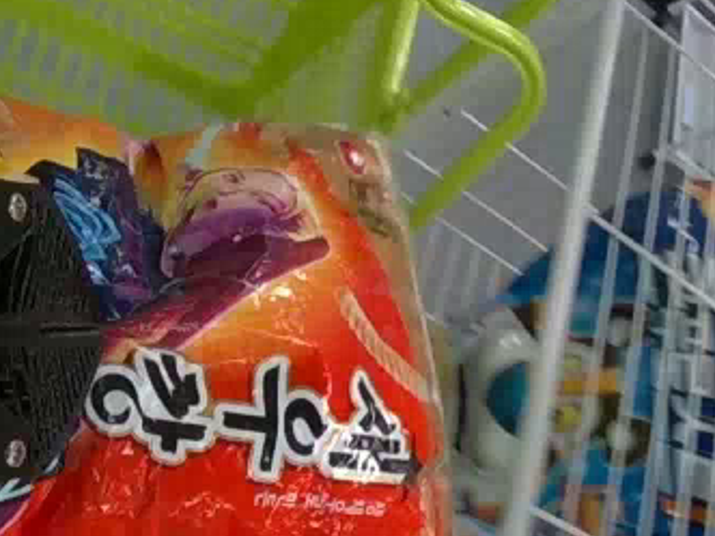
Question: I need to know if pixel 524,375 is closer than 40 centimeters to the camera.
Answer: no

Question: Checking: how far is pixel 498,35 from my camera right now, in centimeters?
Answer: Pixel 498,35 sits about 30.6 centimeters away.

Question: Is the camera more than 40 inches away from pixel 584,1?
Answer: no

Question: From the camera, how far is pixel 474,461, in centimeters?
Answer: Depth: 58.6 centimeters.

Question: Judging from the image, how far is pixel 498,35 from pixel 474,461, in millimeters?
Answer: approx 357 millimeters

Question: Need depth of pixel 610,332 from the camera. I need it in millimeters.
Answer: About 561 millimeters from the camera.

